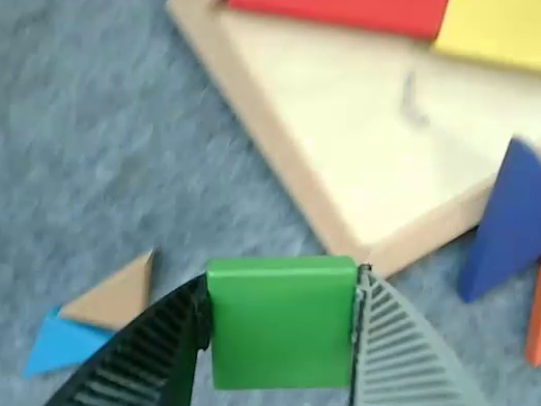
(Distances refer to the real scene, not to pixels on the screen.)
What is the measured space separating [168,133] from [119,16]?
42mm

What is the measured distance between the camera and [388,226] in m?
0.173

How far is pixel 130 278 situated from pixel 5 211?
0.058 m

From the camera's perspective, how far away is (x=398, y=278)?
7.12 inches

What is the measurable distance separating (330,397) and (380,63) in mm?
133

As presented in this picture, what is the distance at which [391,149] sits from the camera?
0.547 feet

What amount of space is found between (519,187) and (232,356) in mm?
104

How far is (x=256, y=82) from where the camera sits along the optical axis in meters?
0.163

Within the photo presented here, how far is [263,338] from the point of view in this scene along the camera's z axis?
0.405ft

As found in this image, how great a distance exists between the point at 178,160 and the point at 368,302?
9.4cm

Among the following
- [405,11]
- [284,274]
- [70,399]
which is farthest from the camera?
[405,11]

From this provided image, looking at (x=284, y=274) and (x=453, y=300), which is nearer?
(x=284, y=274)

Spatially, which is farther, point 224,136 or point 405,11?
point 224,136

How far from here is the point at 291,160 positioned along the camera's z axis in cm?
16.4

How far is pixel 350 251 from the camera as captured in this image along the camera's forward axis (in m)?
0.171

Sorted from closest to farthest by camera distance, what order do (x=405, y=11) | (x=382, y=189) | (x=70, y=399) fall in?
1. (x=70, y=399)
2. (x=405, y=11)
3. (x=382, y=189)

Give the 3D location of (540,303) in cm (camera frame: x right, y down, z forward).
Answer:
(9.7, 3.7, 17.3)

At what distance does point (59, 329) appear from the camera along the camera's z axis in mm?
184

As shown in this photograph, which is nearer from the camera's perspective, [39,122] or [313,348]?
[313,348]

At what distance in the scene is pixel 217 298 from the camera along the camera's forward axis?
119 millimetres

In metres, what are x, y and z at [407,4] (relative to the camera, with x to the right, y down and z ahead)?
(0.042, -0.061, 0.149)

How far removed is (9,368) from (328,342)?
0.514 ft

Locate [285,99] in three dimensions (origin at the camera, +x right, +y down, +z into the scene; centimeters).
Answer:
(0.5, -3.6, 16.5)
